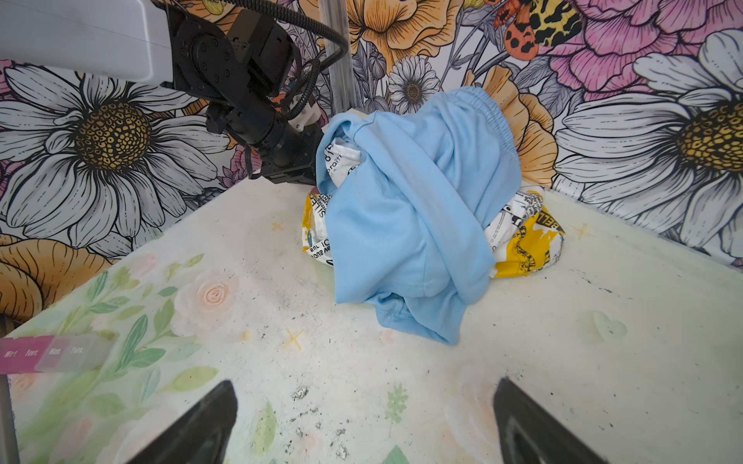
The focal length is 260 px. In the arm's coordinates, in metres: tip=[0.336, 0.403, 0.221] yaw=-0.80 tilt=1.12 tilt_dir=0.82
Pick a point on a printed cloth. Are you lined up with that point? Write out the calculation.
Printed cloth: pixel (523, 237)
Going straight down, the gripper lands at: (381, 434)
Gap right in the picture ≈ 0.182 m
Gap up in the picture ≈ 0.179 m
Picture right, in the arm's axes = (cos(yaw), sin(yaw)) = (cos(-0.80), sin(-0.80)) = (0.697, -0.717)
Picture up, in the arm's axes = (-sin(yaw), cos(yaw)) = (0.717, 0.697)
Move = gap right × picture right + gap up × picture up = 0.182 × (0.697, -0.717) + 0.179 × (0.717, 0.697) = (0.255, -0.006) m
New position = tip + move = (0.336, 0.403) + (0.255, -0.006) = (0.591, 0.397) m
Length of the move = √(0.255² + (-0.006)²) = 0.255 m
Lined up (within 0.02 m)? 0.255 ≥ 0.02, so no
